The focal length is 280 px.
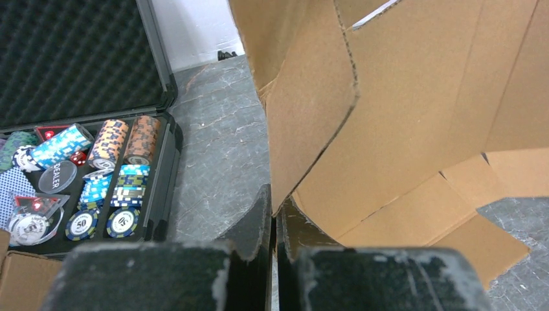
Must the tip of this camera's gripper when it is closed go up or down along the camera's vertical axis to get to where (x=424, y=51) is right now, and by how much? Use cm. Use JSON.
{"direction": "up", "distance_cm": 9.2}

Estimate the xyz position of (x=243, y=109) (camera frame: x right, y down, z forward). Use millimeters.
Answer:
(-60, -78, 471)

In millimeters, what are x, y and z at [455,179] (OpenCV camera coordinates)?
(224, 29, 353)

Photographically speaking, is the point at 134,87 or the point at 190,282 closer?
the point at 190,282

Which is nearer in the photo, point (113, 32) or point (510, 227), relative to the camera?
point (510, 227)

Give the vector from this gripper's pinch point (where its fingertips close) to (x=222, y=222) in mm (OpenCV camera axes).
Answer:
(-73, 70, 224)

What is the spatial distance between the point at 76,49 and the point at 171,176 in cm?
23.7

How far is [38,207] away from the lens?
355 mm

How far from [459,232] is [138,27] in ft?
1.622

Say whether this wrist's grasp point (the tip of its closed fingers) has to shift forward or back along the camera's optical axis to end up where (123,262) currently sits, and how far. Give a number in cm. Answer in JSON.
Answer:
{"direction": "back", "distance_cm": 11.7}

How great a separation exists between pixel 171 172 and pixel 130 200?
0.249 feet

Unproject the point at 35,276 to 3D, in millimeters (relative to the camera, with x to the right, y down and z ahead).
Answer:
(-240, 119, 274)

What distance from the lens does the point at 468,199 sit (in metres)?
0.338

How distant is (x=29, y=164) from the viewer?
1.288ft

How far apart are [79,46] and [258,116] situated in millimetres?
283

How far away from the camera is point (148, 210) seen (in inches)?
13.19

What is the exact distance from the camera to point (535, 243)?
0.998 feet

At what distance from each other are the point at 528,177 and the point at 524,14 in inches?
8.55

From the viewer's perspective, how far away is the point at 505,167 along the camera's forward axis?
1.127 ft

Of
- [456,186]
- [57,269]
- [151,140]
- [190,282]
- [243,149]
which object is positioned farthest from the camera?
[243,149]

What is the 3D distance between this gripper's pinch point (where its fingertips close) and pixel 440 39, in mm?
159

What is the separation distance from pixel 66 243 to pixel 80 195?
0.064 metres

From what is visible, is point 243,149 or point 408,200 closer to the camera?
point 408,200

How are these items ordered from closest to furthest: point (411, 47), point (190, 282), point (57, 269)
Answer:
point (190, 282), point (411, 47), point (57, 269)

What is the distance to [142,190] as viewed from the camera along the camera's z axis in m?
0.350

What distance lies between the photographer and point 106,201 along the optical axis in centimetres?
35.2

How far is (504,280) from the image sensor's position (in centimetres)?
29.2
